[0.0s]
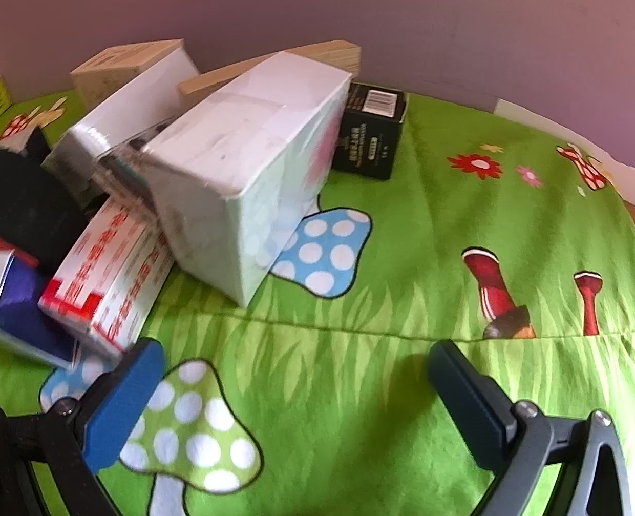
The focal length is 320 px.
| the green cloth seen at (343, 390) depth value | 10.5 cm |
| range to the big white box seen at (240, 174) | 7.3 cm |
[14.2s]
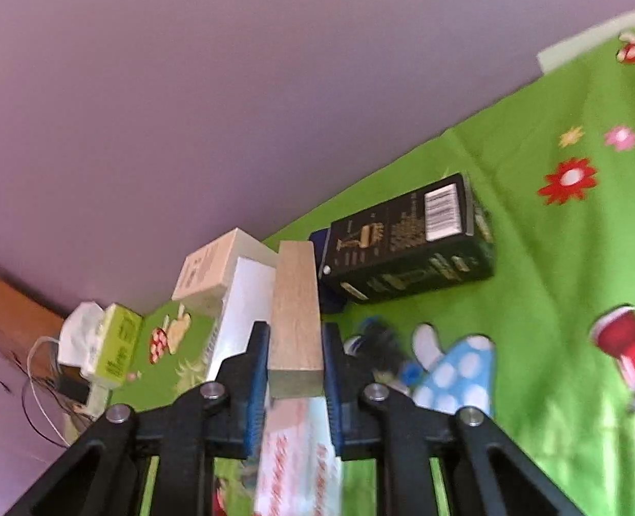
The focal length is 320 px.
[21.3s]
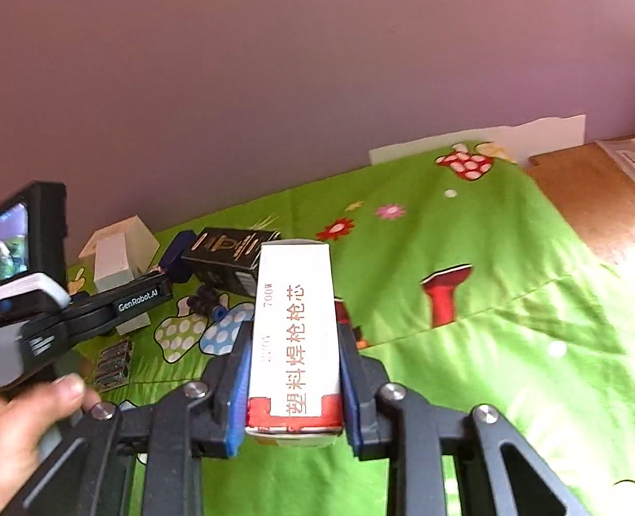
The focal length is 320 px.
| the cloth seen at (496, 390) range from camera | 13.4 cm |
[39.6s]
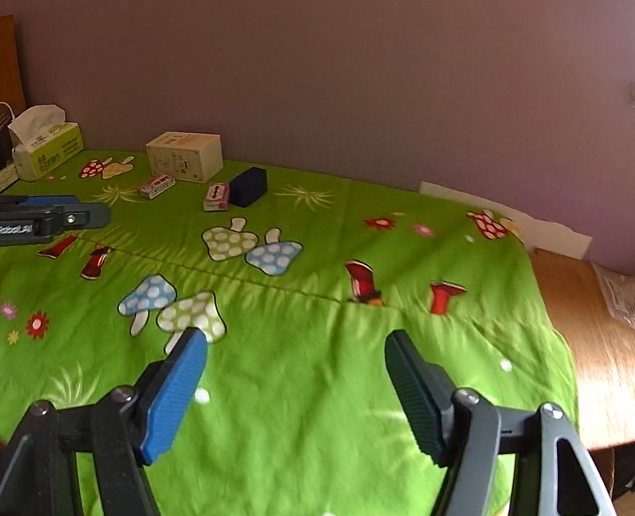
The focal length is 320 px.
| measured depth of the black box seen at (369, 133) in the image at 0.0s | 14.4 cm |
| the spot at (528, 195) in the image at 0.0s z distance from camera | 16.7 cm |
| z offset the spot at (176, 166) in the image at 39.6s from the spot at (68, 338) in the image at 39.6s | 18.5 cm |
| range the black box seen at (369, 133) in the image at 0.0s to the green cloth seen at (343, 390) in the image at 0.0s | 11.5 cm |
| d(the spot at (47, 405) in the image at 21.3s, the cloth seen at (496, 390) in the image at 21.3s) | 22.3 cm |
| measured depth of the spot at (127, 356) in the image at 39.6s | 19.1 cm |
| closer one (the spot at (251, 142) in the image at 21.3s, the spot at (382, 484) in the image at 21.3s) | the spot at (382, 484) in the image at 21.3s |
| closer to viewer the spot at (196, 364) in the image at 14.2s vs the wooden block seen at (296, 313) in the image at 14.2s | the wooden block seen at (296, 313) in the image at 14.2s |
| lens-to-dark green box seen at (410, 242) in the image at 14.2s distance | 14.2 cm |
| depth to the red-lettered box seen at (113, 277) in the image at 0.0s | 8.8 cm |
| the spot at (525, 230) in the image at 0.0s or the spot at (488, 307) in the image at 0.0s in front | the spot at (488, 307) in the image at 0.0s |
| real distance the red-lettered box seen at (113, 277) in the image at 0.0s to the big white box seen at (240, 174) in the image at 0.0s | 5.7 cm |
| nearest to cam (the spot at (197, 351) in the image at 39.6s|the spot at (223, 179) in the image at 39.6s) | the spot at (197, 351) in the image at 39.6s |
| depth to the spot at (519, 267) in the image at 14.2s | 13.2 cm |
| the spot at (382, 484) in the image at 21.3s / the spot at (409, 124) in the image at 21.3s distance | 30.8 cm |
